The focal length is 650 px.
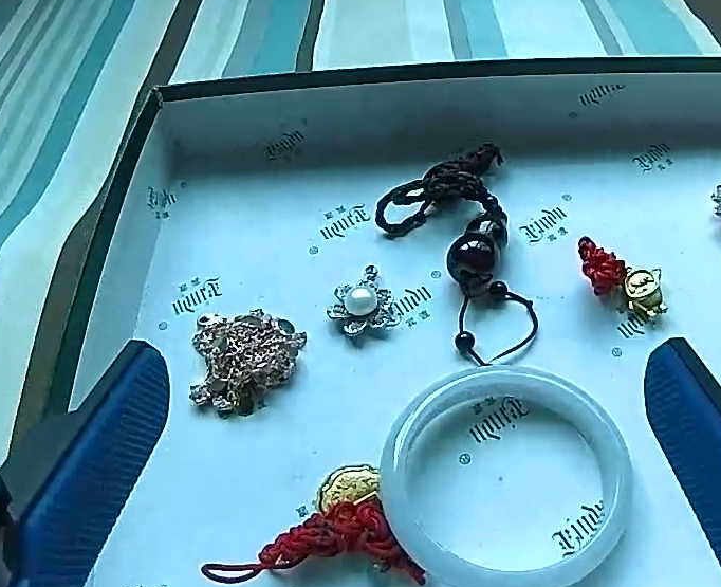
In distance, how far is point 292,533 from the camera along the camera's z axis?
6.51 inches

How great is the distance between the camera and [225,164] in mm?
257

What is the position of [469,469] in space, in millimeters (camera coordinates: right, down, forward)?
(31, 52, 182)

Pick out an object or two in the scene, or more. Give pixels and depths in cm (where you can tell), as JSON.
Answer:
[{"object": "pearl flower", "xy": [362, 304], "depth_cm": 20.9}, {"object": "white jade bangle", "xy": [593, 533]}, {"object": "red knot charm", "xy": [328, 545], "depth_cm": 16.2}, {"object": "red-gold charm", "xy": [625, 281], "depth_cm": 20.2}, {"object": "gold brooch", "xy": [244, 359], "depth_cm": 20.0}, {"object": "black bead pendant", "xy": [474, 250], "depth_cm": 20.7}]

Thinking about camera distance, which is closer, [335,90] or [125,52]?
[335,90]

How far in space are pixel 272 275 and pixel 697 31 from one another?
263mm

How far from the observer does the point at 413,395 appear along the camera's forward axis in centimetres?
19.7

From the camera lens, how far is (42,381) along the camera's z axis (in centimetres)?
21.3

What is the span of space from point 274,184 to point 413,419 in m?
0.12

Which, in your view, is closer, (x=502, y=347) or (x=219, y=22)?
(x=502, y=347)

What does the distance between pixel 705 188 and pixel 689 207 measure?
1.4cm

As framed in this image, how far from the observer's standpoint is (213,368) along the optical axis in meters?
0.20

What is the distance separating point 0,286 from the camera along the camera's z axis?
0.779 ft

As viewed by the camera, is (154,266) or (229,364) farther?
(154,266)

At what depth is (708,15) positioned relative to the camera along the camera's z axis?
1.026 feet

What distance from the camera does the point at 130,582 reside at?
0.17 m

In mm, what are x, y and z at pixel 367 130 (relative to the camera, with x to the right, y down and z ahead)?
(2, -63, 248)

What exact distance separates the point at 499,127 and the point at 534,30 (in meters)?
0.09
